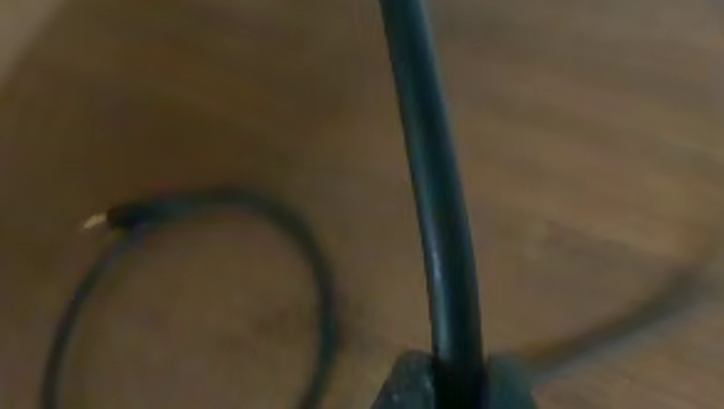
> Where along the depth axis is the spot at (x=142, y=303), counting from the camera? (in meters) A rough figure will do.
0.45 meters
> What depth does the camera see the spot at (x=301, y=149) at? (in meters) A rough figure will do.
0.45 meters
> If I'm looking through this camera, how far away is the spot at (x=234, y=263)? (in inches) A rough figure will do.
17 inches
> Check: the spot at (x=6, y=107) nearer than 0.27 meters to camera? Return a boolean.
false
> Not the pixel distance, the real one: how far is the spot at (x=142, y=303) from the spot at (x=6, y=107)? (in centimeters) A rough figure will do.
20 centimeters
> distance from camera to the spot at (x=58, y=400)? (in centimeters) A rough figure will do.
44 centimeters
